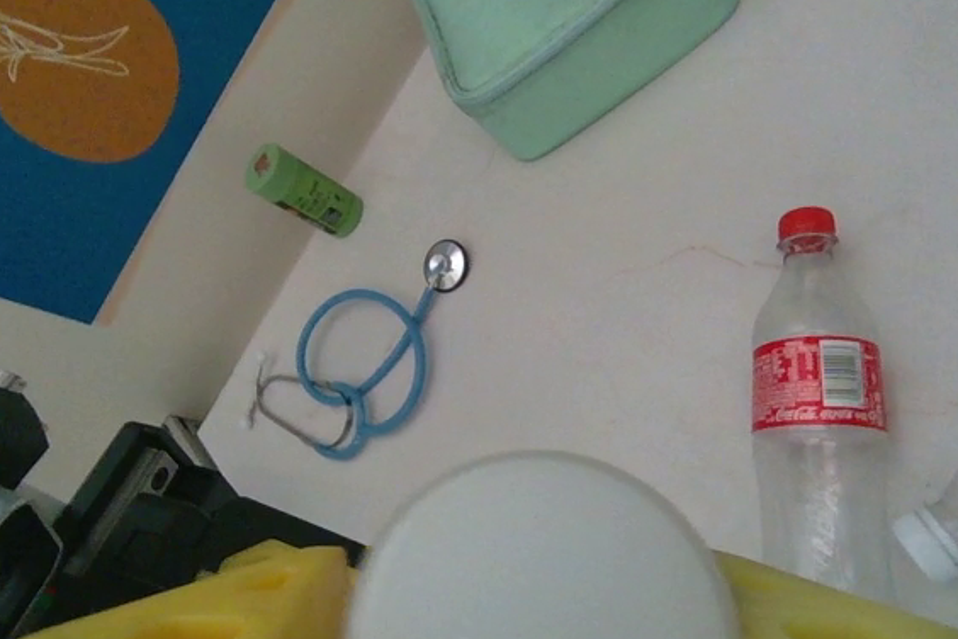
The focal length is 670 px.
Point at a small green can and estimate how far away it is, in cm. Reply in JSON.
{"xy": [276, 175], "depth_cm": 60.1}
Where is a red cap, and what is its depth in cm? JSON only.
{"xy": [812, 218], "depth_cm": 36.9}
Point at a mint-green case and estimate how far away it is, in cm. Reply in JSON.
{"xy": [547, 26], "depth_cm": 47.1}
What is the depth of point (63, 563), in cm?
15.6
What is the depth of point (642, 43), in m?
0.482
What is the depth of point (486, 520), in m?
0.070
